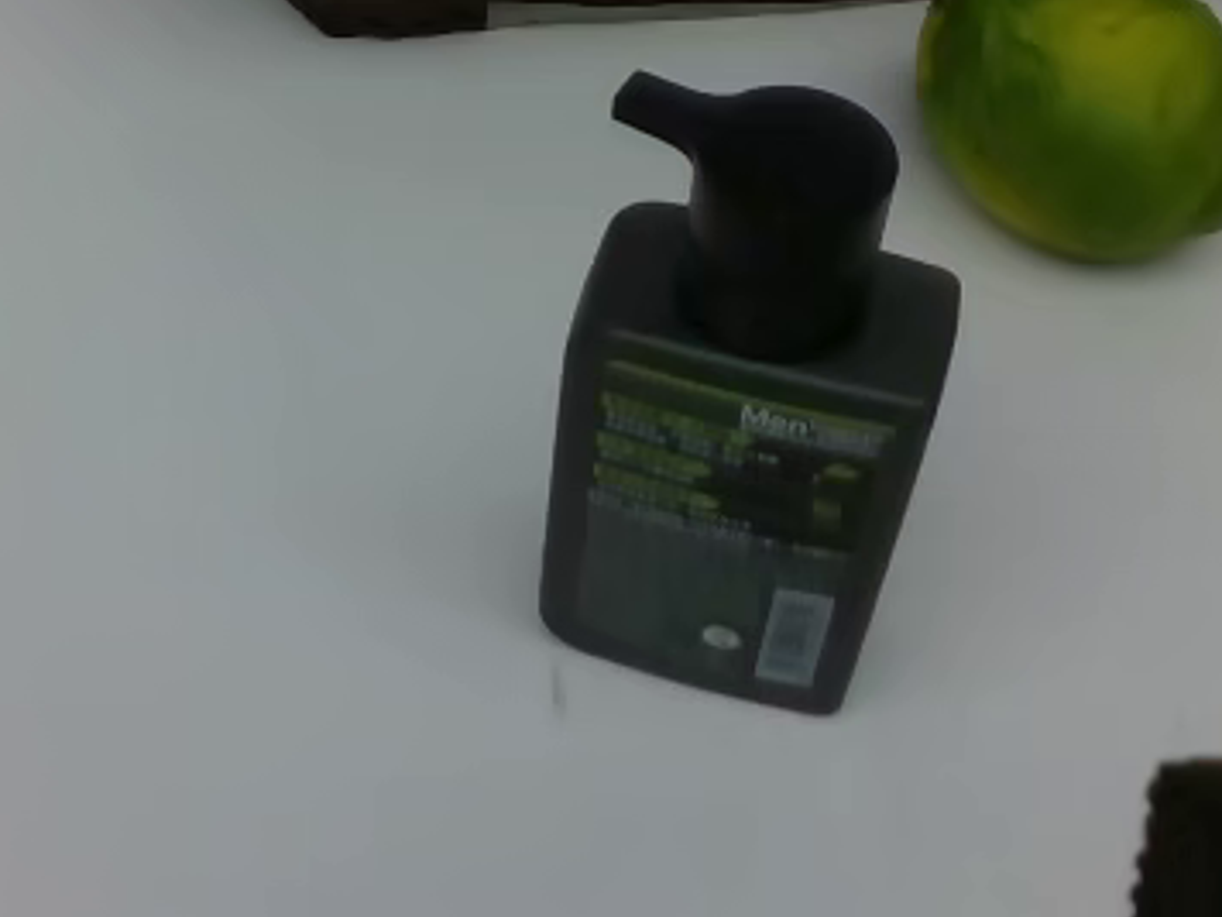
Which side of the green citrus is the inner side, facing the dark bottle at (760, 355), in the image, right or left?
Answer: left
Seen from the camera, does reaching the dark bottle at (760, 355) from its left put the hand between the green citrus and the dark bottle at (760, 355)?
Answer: no
